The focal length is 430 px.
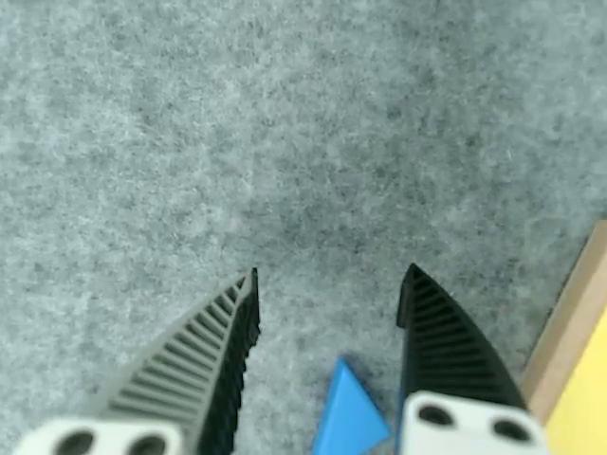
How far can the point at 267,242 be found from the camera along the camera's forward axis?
138mm

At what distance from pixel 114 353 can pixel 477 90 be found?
143 millimetres

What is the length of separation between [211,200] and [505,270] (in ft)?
0.334

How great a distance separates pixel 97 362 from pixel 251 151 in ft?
0.275

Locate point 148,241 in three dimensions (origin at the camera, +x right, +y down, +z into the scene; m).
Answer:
(-0.045, 0.006, 0.133)

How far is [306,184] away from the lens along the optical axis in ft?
0.450

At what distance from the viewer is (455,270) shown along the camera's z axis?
5.77 inches

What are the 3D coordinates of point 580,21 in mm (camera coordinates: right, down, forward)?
(91, -64, 137)

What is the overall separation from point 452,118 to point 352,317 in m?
0.073

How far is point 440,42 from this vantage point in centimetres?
13.4

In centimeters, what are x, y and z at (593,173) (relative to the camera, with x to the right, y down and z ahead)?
(10.1, -1.6, 14.6)

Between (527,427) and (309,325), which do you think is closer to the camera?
(527,427)

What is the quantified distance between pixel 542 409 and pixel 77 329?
15.7cm

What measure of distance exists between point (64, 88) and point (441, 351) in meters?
0.122

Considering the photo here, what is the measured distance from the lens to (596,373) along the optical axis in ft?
0.480

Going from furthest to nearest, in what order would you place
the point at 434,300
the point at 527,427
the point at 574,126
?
the point at 574,126, the point at 434,300, the point at 527,427

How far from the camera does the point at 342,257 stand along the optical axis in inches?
5.58

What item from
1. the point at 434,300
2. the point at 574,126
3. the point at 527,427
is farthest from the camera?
the point at 574,126

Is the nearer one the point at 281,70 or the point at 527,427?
the point at 527,427

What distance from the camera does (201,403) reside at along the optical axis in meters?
0.079

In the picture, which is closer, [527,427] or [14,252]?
[527,427]

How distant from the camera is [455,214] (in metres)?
0.143

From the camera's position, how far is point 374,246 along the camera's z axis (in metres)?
0.142
